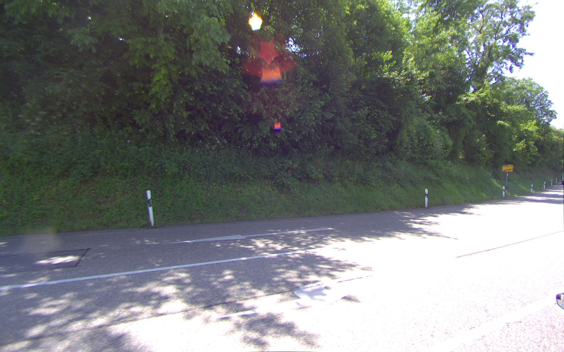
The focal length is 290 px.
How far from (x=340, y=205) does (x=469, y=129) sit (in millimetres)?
25671

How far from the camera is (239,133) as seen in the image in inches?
564

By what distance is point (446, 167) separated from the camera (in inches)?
927

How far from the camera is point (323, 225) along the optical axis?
27.4ft

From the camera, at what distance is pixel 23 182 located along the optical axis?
8742 mm

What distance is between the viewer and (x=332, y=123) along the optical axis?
16.8 m

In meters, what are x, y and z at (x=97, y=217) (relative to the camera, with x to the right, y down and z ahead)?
(-5.60, 1.13, 8.69)

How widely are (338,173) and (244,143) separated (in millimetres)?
5263

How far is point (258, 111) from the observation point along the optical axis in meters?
14.7

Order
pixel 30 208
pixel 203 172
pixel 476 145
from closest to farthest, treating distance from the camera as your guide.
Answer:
pixel 30 208, pixel 203 172, pixel 476 145

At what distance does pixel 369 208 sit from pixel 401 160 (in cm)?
828

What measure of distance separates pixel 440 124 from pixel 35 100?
29.2 m

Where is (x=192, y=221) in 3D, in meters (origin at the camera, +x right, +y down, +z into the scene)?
(-2.73, 1.23, 8.59)

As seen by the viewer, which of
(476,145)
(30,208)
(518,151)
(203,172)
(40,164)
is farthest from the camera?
(518,151)

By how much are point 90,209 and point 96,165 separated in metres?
1.88

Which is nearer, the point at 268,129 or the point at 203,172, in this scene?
the point at 203,172

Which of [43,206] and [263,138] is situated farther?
[263,138]

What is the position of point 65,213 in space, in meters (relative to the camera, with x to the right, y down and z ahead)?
(-6.39, 1.01, 8.47)

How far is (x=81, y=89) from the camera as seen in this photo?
10495 mm

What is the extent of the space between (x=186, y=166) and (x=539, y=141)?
74930mm

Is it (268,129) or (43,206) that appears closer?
(43,206)

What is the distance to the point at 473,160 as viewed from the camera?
30.9 m

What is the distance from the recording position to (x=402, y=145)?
21368mm
